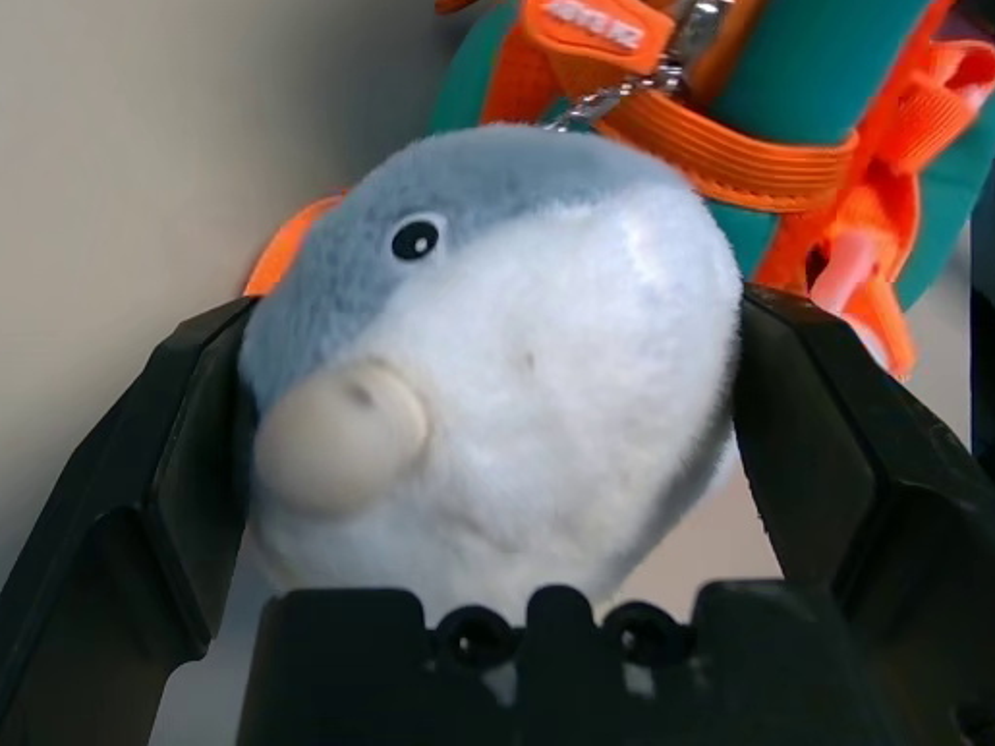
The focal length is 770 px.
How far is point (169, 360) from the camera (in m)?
0.099
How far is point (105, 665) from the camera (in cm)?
7.5
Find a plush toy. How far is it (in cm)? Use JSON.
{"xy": [487, 354], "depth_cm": 9.5}
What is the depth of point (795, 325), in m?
0.096
